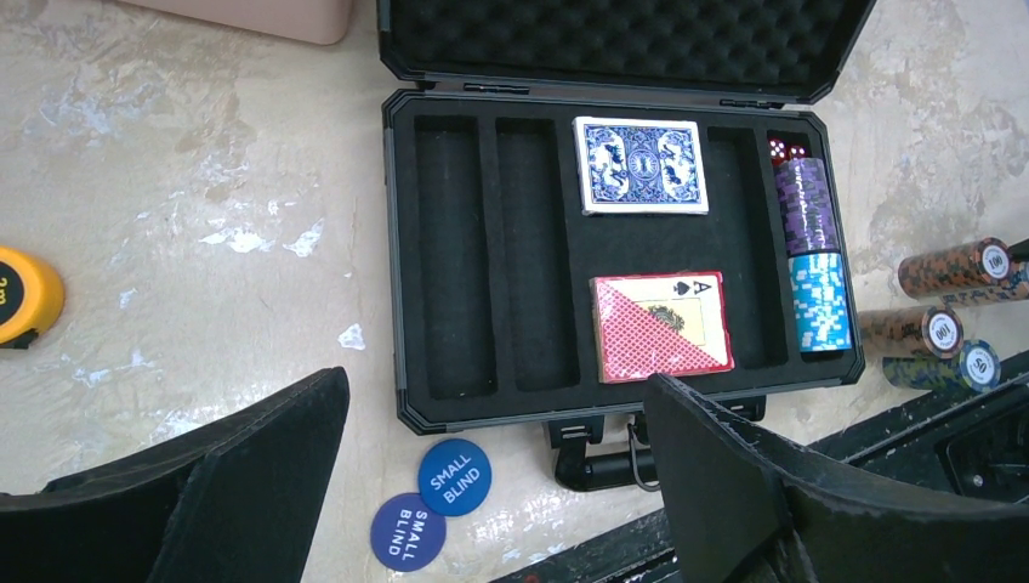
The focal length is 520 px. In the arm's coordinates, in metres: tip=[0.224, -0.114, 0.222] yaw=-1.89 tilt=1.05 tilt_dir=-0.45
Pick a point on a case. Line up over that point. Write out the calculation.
Case: pixel (501, 252)
Going straight down, the gripper lands at: (438, 389)
Offset right in the picture ≈ 0.035 m
Offset up in the picture ≈ 0.083 m
Picture right, in the arm's axes = (cos(yaw), sin(yaw)) = (cos(-1.89), sin(-1.89)) = (-0.314, -0.949)
Picture up, in the arm's axes = (-sin(yaw), cos(yaw)) = (0.949, -0.314)
Move = offset right × picture right + offset up × picture up = 0.035 × (-0.314, -0.949) + 0.083 × (0.949, -0.314) = (0.068, -0.059) m
Target = tip + move = (0.224, -0.114) + (0.068, -0.059) = (0.292, -0.173) m
Distance to move = √(0.068² + (-0.059)²) = 0.090 m
Already lined up (within 0.02 m)? 0.090 ≥ 0.02, so no
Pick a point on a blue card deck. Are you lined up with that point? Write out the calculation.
Blue card deck: pixel (641, 167)
Going straight down, the gripper lands at: (438, 389)
Offset right in the picture ≈ 0.126 m
Offset up in the picture ≈ 0.146 m
Picture right, in the arm's axes = (cos(yaw), sin(yaw)) = (cos(-1.89), sin(-1.89)) = (-0.314, -0.949)
Picture up, in the arm's axes = (-sin(yaw), cos(yaw)) = (0.949, -0.314)
Move = offset right × picture right + offset up × picture up = 0.126 × (-0.314, -0.949) + 0.146 × (0.949, -0.314) = (0.099, -0.165) m
Target = tip + move = (0.224, -0.114) + (0.099, -0.165) = (0.323, -0.279) m
Distance to move = √(0.099² + (-0.165)²) = 0.192 m
Lined up (within 0.02 m)? 0.192 ≥ 0.02, so no
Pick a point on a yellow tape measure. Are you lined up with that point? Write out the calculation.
Yellow tape measure: pixel (30, 282)
Going straight down, the gripper lands at: (438, 389)
Offset right in the picture ≈ -0.222 m
Offset up in the picture ≈ 0.055 m
Picture right, in the arm's axes = (cos(yaw), sin(yaw)) = (cos(-1.89), sin(-1.89)) = (-0.314, -0.949)
Picture up, in the arm's axes = (-sin(yaw), cos(yaw)) = (0.949, -0.314)
Move = offset right × picture right + offset up × picture up = -0.222 × (-0.314, -0.949) + 0.055 × (0.949, -0.314) = (0.122, 0.193) m
Target = tip + move = (0.224, -0.114) + (0.122, 0.193) = (0.346, 0.079) m
Distance to move = √(0.122² + 0.193²) = 0.228 m
Lined up (within 0.02 m)? 0.228 ≥ 0.02, so no
